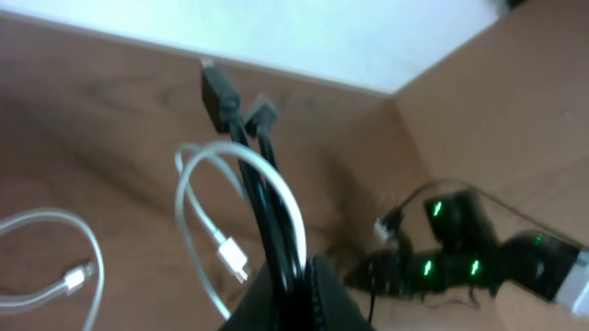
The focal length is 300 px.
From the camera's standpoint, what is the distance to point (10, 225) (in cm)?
27.6

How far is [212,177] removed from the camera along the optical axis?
0.44m

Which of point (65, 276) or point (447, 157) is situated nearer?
point (65, 276)

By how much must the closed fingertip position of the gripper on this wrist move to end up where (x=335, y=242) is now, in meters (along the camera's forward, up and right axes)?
(0.450, -0.106, 0.072)

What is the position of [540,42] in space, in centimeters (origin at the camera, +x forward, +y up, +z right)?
(74.4, 31.0, 61.4)

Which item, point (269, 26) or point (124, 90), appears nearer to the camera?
point (124, 90)

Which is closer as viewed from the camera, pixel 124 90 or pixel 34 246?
pixel 34 246

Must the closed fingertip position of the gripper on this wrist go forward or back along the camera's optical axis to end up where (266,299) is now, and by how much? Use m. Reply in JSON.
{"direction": "back", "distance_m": 0.030}

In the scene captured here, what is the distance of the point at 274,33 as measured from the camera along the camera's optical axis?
548mm

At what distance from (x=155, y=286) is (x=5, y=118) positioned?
23.6 cm

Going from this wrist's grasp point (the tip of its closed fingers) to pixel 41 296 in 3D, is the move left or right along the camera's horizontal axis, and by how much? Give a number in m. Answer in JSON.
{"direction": "left", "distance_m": 0.230}

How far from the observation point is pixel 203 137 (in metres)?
0.46

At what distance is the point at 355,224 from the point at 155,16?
0.50m

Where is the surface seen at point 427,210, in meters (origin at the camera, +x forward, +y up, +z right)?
(0.416, -0.062, 0.183)

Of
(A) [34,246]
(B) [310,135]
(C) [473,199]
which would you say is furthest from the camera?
(B) [310,135]

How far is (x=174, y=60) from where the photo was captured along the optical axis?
48.4 cm

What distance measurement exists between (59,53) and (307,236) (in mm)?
433

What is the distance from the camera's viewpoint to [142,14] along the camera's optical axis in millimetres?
416

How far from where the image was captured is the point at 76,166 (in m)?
0.33

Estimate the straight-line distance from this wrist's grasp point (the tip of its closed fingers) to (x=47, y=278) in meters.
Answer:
0.30

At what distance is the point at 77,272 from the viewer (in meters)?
0.29

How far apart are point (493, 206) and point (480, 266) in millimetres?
599

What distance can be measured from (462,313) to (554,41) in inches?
27.70

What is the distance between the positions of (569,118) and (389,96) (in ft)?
1.56

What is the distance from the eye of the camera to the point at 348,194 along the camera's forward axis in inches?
24.93

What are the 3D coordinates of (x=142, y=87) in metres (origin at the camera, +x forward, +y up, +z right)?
(0.426, 0.112, -0.221)

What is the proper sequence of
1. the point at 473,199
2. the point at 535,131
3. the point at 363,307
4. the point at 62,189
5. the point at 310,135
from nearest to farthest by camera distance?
the point at 62,189
the point at 473,199
the point at 363,307
the point at 310,135
the point at 535,131
